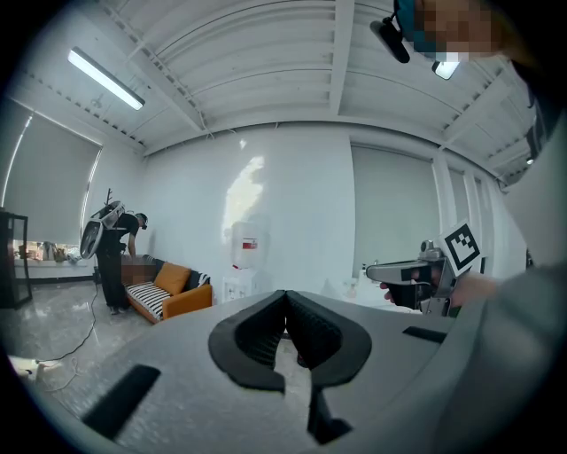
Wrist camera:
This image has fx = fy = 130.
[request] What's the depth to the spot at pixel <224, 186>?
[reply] 1.64 m
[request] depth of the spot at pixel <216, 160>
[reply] 1.72 m
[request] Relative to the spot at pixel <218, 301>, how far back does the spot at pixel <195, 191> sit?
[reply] 0.23 m
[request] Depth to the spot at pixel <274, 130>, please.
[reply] 1.63 m
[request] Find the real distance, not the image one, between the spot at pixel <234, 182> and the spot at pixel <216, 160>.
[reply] 0.54 m
